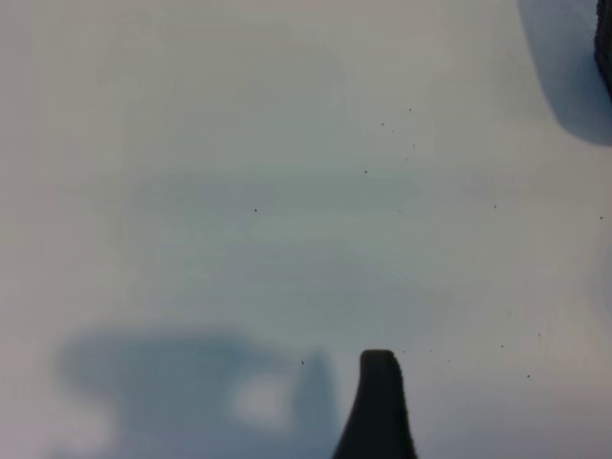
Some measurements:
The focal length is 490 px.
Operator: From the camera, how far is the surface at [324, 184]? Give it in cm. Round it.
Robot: Looks like 37 cm.
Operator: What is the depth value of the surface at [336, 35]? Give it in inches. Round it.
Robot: Somewhere near 18 in.
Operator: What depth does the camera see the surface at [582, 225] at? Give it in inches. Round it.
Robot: Looks like 14 in.
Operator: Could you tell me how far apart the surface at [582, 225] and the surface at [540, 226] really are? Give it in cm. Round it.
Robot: 3 cm or so.
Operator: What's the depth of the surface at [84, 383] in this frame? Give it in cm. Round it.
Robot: 30 cm or so.
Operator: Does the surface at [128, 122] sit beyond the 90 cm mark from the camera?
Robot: no
